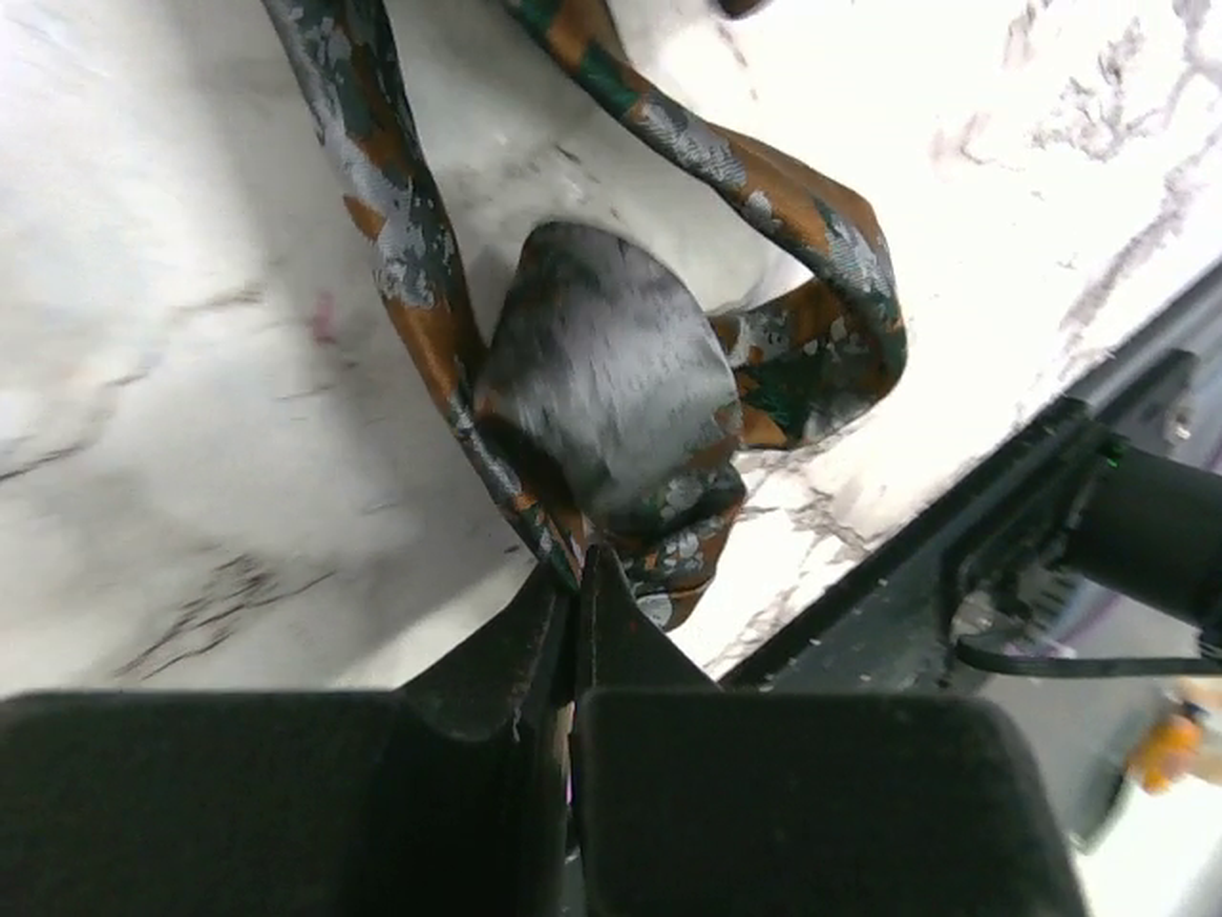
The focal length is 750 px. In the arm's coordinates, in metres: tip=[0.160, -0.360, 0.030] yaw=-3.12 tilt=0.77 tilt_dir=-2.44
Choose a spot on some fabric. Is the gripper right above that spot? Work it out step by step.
Fabric: pixel (600, 419)
Where the gripper would land: (536, 528)
Offset right in the image ≈ -0.008 m, ignoring height (the point only appears right of the landing spot because of the viewpoint)
Offset up in the image ≈ 0.036 m
Image right, in the arm's axes = (cos(yaw), sin(yaw)) = (cos(-3.12), sin(-3.12)) = (-1.000, -0.022)
Image up, in the arm's axes = (-sin(yaw), cos(yaw)) = (0.022, -1.000)
Move = offset right * image right + offset up * image up = -0.008 * (-1.000, -0.022) + 0.036 * (0.022, -1.000) = (0.009, -0.036) m
Target = tip + move = (0.160, -0.360) + (0.009, -0.036) = (0.169, -0.396) m
Length of the move = sqrt(0.009^2 + (-0.036)^2) = 0.037 m
Lined up (within 0.02 m)? 0.037 >= 0.02, so no
